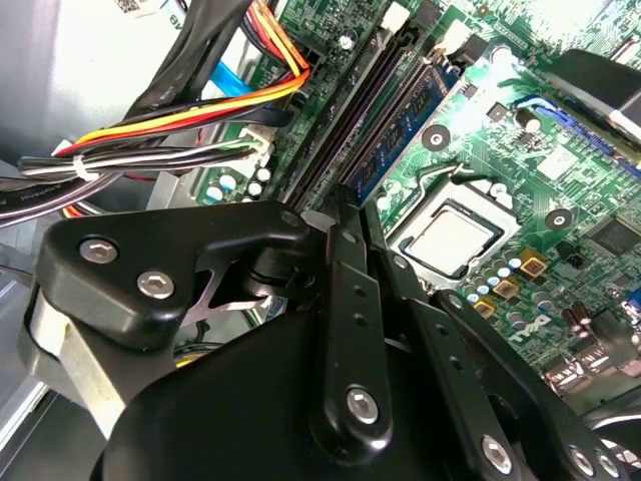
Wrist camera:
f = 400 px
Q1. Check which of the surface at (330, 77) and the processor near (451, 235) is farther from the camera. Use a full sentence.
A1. Of the surface at (330, 77) and the processor near (451, 235), the one sitting further away is the processor near (451, 235).

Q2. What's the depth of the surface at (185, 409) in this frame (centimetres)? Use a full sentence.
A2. The estimated depth of the surface at (185, 409) from the camera is 5.9 centimetres.

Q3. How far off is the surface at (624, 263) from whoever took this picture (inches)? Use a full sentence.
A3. The range from the camera to the surface at (624, 263) is 7.9 inches.

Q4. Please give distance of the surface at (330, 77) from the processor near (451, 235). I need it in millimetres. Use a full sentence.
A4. Measured in 3D, the distance from the surface at (330, 77) to the processor near (451, 235) is 94 millimetres.

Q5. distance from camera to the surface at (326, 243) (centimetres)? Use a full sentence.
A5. The surface at (326, 243) has a depth from the camera of 12.4 centimetres.

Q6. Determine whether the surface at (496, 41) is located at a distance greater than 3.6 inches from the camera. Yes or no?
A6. Yes.

